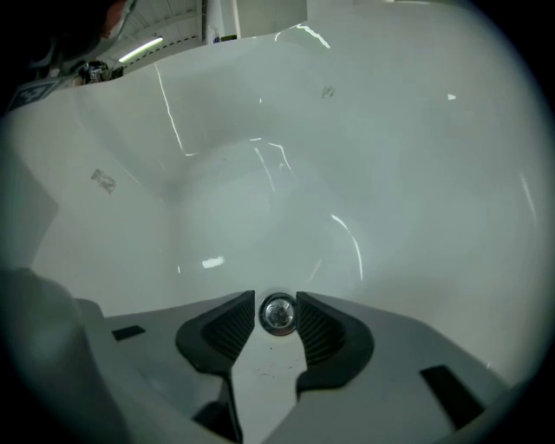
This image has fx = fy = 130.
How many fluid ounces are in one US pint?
16 fluid ounces
Would the tub floor at x=261, y=199 be more than 60 cm from the camera in this shot?
No.
When you look at this photo, can you tell me which of the two, the point at x=240, y=153 or the point at x=211, y=221, is positioned farther away from the camera that took it?
The point at x=240, y=153.
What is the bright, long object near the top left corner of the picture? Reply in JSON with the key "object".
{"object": "ceiling strip light"}
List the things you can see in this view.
There is a white basin, two black gripper fingers, a round shiny metal piece between them, and a lit ceiling light.
How far is the point at x=245, y=180 located from the tub floor at x=261, y=199? I need it in centimeters. Round it.
8 cm.
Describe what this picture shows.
A gripper with two black ridged fingers is held over the inside of a glossy white basin, with part of a room visible at the top left.
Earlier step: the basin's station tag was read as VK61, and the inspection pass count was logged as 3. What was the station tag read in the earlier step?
The station tag was read as VK61.
